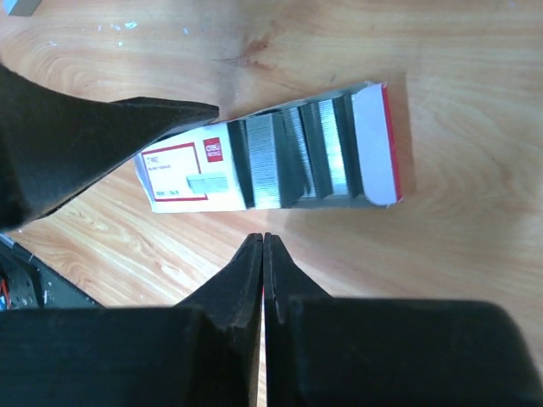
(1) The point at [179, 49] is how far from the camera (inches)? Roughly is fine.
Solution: Roughly 6in from the viewpoint.
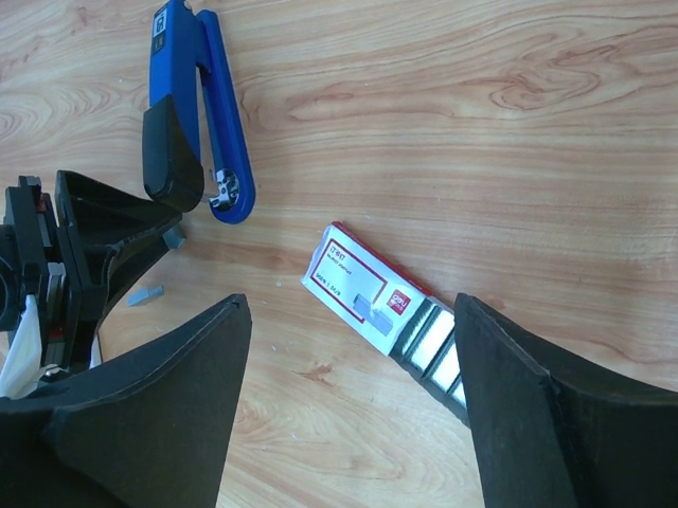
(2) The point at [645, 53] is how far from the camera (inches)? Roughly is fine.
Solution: Roughly 7in from the viewpoint.
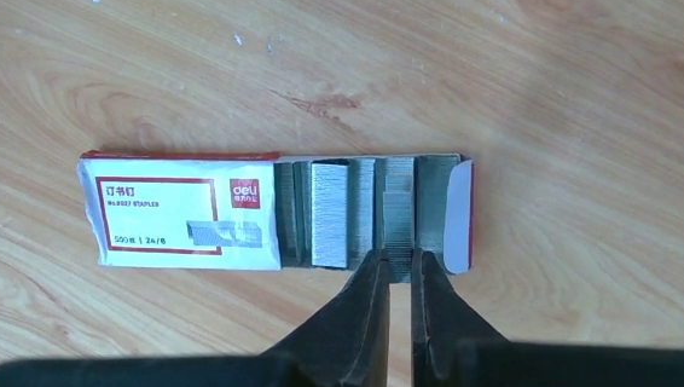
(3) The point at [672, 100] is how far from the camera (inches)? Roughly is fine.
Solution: Roughly 6in from the viewpoint.
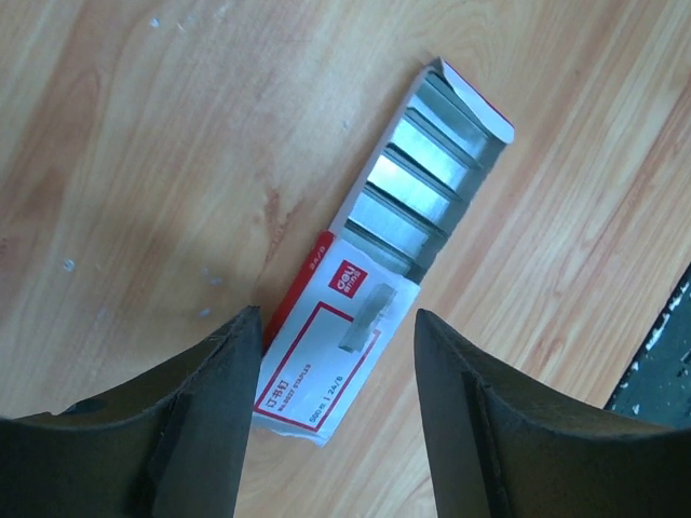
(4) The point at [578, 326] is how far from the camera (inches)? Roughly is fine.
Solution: Roughly 9in from the viewpoint.
